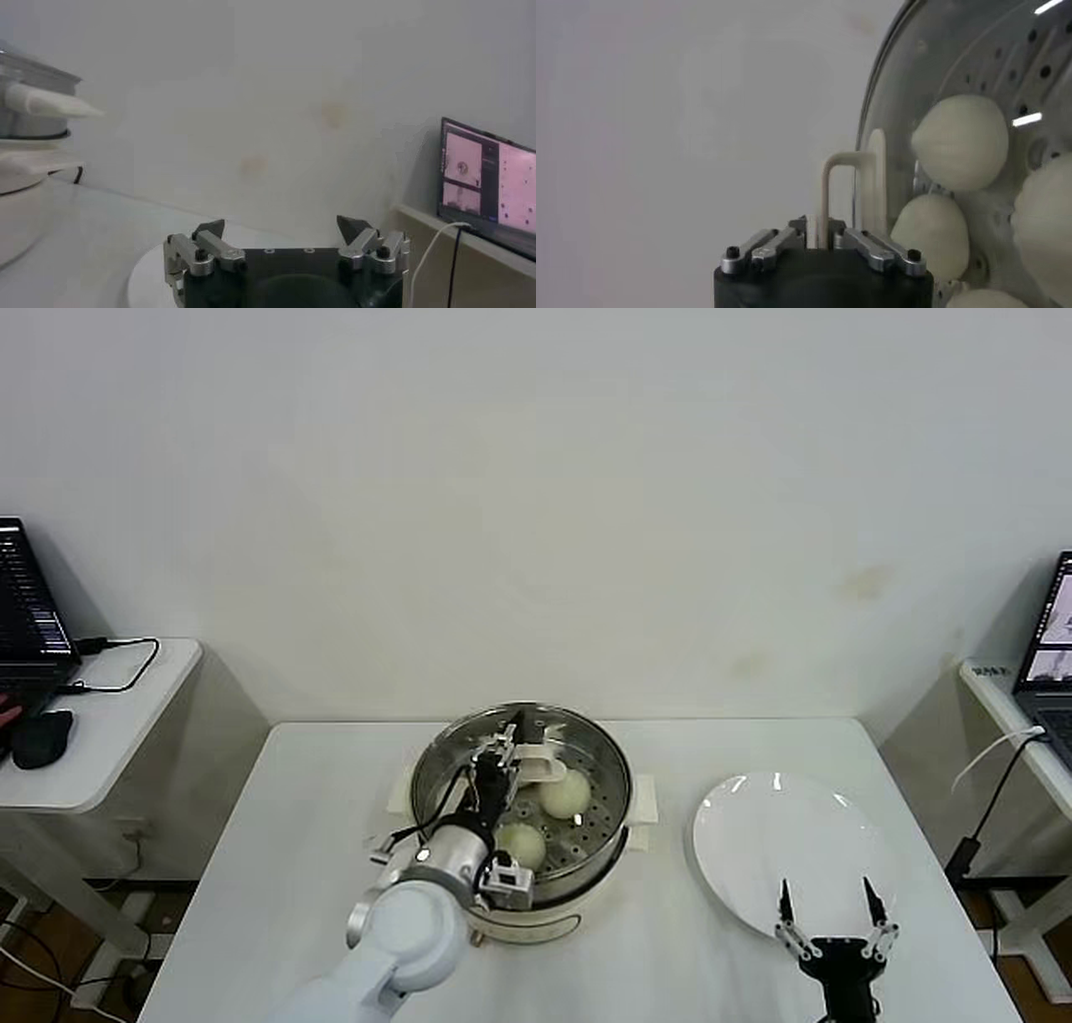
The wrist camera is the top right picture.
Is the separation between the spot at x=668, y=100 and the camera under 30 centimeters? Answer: nope
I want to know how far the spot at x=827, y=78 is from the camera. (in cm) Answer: 53.2 centimeters
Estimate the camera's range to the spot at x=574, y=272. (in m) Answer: 0.434 meters
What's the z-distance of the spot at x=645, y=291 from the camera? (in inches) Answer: 17.1 inches
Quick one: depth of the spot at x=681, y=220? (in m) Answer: 0.459 meters
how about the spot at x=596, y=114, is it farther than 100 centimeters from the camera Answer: nope
